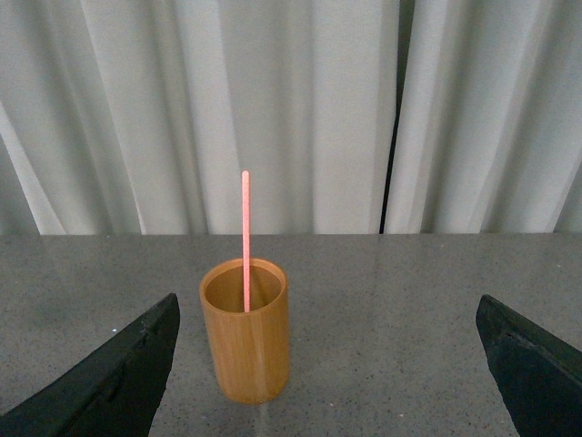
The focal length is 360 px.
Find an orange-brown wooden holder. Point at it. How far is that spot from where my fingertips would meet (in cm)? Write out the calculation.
Where the fingertips would meet: pixel (320, 304), depth ≈ 10.0 cm
Orange-brown wooden holder: pixel (246, 350), depth ≈ 32.1 cm
Forward = object depth - fingertip depth = 32.1 - 10.0 = 22.1 cm
Right of the fingertips ≈ -4.8 cm
Down from the fingertips ≈ 9.0 cm
Total distance = sqrt(forward^2 + right^2 + down^2) = sqrt(22.1^2 + (-4.8)^2 + 9.0^2) = 24.3 cm
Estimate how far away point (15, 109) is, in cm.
53.4
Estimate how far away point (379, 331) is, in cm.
45.1
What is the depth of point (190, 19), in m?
0.482
